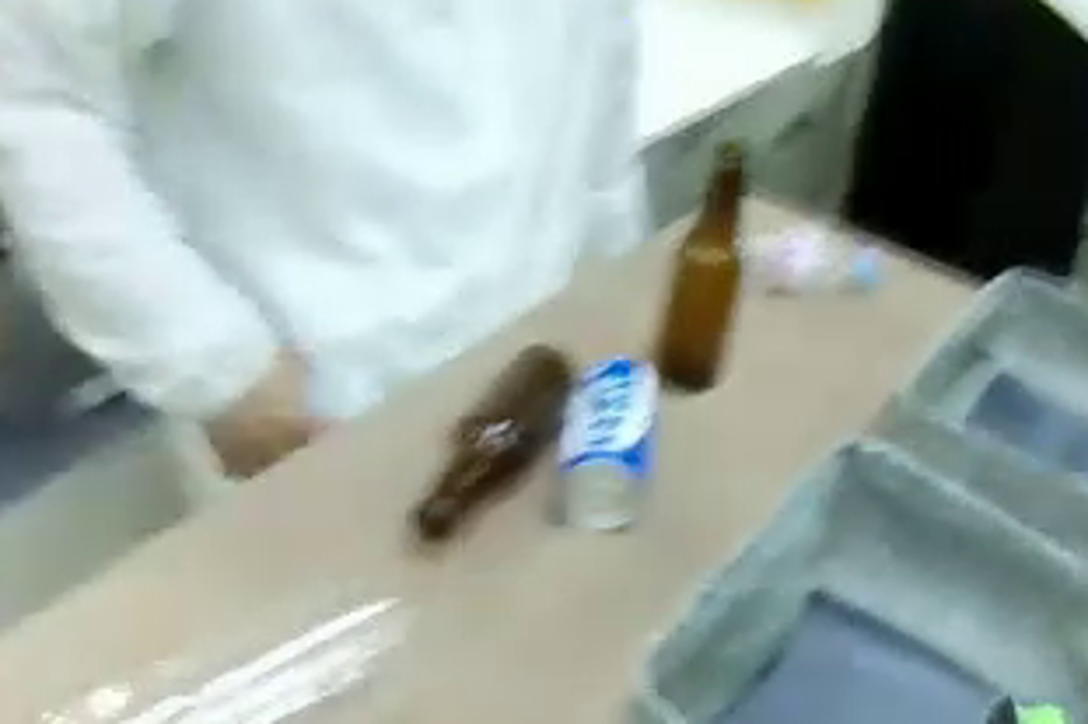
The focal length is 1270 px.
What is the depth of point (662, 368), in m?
0.927
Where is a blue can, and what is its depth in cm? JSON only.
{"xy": [610, 449], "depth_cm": 79.5}
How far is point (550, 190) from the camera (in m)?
1.017
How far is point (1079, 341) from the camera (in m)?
1.011
